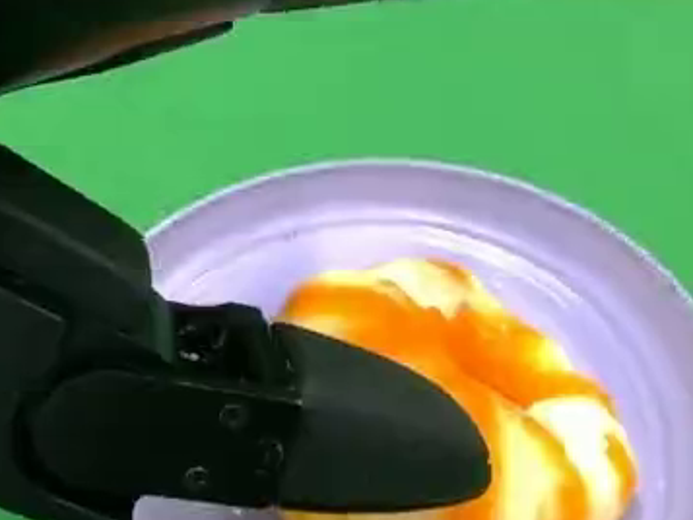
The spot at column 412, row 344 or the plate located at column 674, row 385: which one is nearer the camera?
the spot at column 412, row 344
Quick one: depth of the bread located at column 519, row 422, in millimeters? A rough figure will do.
191 mm
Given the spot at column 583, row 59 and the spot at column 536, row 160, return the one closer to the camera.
the spot at column 536, row 160
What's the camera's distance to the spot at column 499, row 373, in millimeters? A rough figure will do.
210 mm
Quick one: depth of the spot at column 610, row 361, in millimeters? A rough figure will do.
252 mm
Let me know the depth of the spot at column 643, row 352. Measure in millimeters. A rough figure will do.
249 mm
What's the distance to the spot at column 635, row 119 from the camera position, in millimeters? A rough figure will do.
373 mm
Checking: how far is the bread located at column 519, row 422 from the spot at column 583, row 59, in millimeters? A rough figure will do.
283 mm
